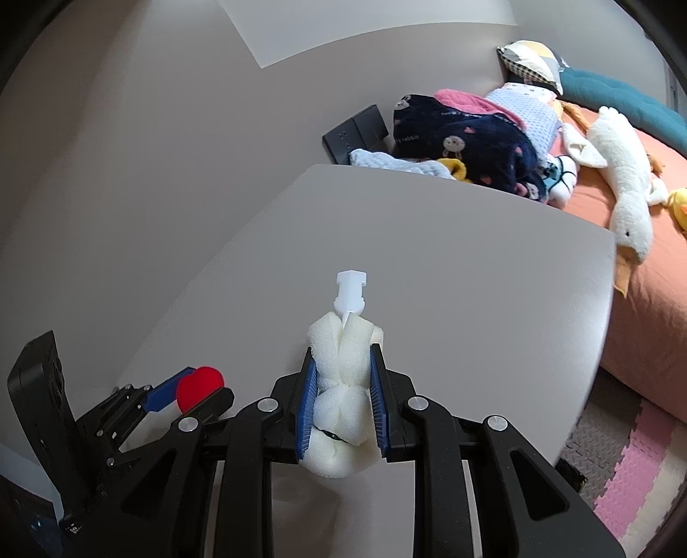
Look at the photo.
**please estimate depth for the point at x=533, y=113
I need it in m.**
roughly 0.529 metres

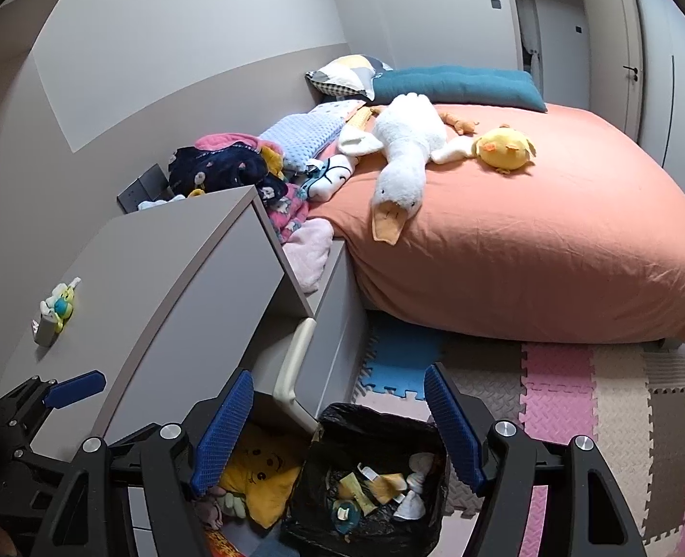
**please estimate depth for the point at x=335, y=249
I need it in m.**
roughly 0.786 metres

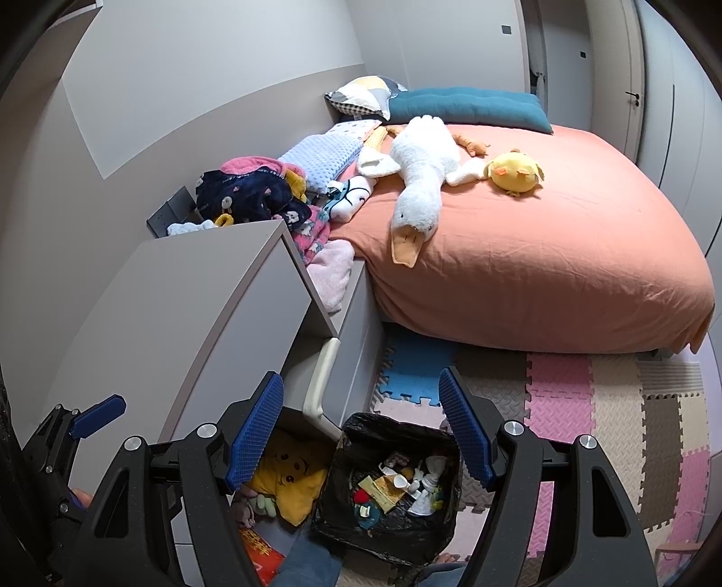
**please estimate depth for the point at x=420, y=314
I need it in m.**
roughly 0.888 metres

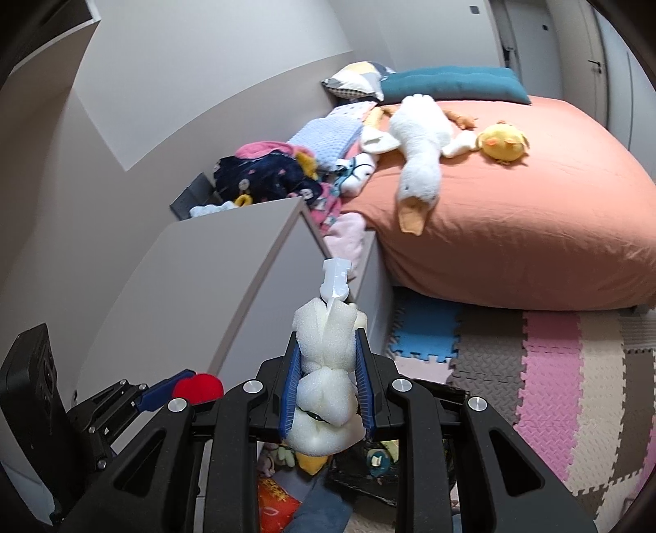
**please estimate depth for the point at x=423, y=219
I need it in m.**
roughly 0.672 metres

